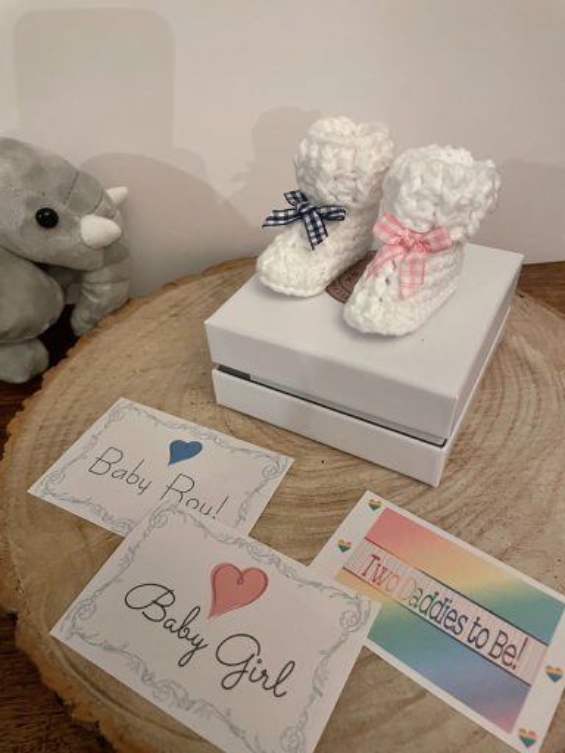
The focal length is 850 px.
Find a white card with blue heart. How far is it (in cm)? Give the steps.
Position in the image: (161, 472)
Edge pixels: (49, 469), (284, 472)
Span in pixels = √((284 − 49)² + (472 − 469)²) = 235 px
Actual span ≈ 10.8 cm
Depth = focal length × actual span ÷ span in pixels = 850 × 10.8 ÷ 235 = 39.1 cm
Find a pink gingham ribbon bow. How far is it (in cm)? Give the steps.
Position in the image: (406, 250)
Edge pixels: (365, 269), (450, 240)
Span in pixels = √((450 − 365)² + (269 − 240)²) = 90 px
Actual span ≈ 3.9 cm
Depth = focal length × actual span ÷ span in pixels = 850 × 3.9 ÷ 90 = 36.8 cm
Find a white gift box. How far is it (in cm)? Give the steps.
Position in the image: (362, 368)
Edge pixels: (212, 377), (489, 359)
Span in pixels = √((489 − 212)² + (377 − 359)²) = 278 px
Actual span ≈ 12.3 cm
Depth = focal length × actual span ÷ span in pixels = 850 × 12.3 ÷ 278 = 37.6 cm
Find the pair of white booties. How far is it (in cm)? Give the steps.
Position in the image: (402, 227)
Edge pixels: (258, 259), (496, 194)
Span in pixels = √((496 − 258)² + (259 − 194)²) = 247 px
Actual span ≈ 10.8 cm
Depth = focal length × actual span ÷ span in pixels = 850 × 10.8 ÷ 247 = 37.2 cm
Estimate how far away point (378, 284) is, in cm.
36.7
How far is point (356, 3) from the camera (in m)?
0.439
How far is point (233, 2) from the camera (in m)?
0.440
